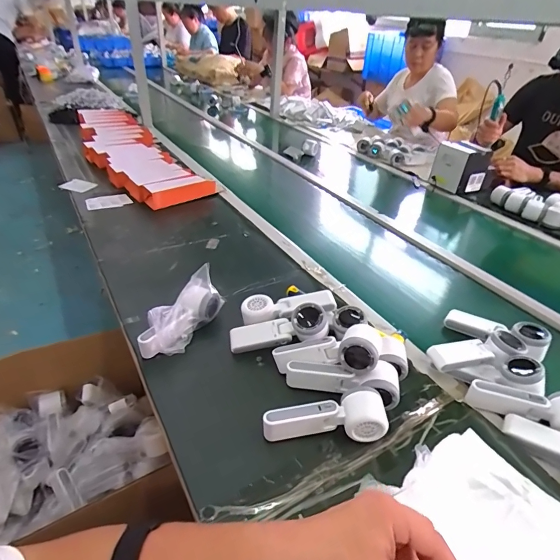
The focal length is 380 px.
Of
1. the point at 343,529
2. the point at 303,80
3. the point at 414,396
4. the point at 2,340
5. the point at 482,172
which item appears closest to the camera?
the point at 343,529

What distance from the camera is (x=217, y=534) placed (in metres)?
0.31

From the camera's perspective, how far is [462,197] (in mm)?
1303

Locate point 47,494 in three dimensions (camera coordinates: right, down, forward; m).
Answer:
(-0.491, 0.452, 0.805)

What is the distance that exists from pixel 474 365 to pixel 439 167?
91.0cm

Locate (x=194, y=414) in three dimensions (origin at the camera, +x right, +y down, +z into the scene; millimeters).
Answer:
(-142, 224, 637)

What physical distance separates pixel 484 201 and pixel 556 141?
15.27 inches

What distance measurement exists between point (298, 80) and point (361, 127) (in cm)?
87.9

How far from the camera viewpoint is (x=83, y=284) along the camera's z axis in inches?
70.74

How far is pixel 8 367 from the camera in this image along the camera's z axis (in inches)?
30.82

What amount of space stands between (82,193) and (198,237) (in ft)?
1.62

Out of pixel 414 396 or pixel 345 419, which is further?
pixel 414 396

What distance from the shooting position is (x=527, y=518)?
404mm

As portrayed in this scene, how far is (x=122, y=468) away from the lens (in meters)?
0.82

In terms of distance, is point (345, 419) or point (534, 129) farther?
point (534, 129)

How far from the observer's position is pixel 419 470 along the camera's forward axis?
0.44m

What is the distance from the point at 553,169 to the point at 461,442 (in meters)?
1.36

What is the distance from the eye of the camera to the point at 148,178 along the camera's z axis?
1119 mm

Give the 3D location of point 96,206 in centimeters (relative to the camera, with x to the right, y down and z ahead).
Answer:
(-52.2, -21.0, 108.7)

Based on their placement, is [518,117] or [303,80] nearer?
[518,117]

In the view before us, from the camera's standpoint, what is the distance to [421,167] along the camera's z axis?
1545 millimetres

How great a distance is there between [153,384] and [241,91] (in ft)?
8.03

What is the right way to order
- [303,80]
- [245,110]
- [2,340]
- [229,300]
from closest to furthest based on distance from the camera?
[229,300]
[2,340]
[245,110]
[303,80]
